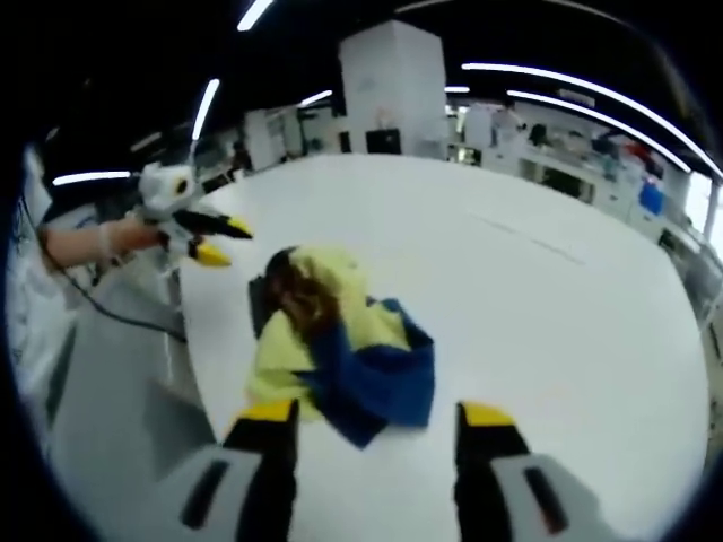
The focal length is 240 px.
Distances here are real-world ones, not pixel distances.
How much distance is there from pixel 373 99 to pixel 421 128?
28.25 inches

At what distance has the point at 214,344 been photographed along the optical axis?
253 millimetres

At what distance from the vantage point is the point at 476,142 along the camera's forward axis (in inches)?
75.41

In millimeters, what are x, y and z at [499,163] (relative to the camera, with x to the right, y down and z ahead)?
(1228, -1235, 1802)

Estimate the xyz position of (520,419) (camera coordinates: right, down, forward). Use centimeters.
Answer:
(13.2, 11.4, 15.8)

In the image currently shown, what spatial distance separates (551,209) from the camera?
531 mm

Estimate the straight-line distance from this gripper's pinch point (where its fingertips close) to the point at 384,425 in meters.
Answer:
0.07

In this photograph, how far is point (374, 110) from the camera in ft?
7.64

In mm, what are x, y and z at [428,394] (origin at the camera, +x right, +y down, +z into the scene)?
(46, 84, 176)

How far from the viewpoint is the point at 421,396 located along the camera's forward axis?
0.17 meters

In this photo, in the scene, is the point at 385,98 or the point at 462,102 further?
the point at 462,102

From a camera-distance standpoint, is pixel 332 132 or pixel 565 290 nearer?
pixel 565 290

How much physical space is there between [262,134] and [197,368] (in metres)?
6.14

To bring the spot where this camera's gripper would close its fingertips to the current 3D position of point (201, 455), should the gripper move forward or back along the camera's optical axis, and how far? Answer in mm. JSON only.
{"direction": "back", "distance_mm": 79}

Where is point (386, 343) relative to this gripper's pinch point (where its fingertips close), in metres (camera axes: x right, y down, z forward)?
(0.001, -0.010, 0.074)

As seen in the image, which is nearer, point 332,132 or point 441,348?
point 441,348

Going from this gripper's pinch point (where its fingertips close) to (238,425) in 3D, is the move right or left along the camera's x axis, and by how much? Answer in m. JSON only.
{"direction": "left", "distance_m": 0.065}

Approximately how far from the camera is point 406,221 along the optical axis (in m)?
0.47

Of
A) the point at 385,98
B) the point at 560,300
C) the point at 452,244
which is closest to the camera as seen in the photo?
the point at 560,300

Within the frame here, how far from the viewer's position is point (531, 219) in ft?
1.54

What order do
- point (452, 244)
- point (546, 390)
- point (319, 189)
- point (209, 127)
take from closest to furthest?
point (546, 390) → point (452, 244) → point (319, 189) → point (209, 127)

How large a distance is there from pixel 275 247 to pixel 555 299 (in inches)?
19.34

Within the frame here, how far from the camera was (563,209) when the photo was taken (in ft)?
1.78

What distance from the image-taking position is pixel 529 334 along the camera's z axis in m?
0.23

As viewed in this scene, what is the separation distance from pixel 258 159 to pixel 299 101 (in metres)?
1.83

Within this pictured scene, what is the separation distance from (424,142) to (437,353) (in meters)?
3.08

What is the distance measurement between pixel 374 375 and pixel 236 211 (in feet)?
2.52
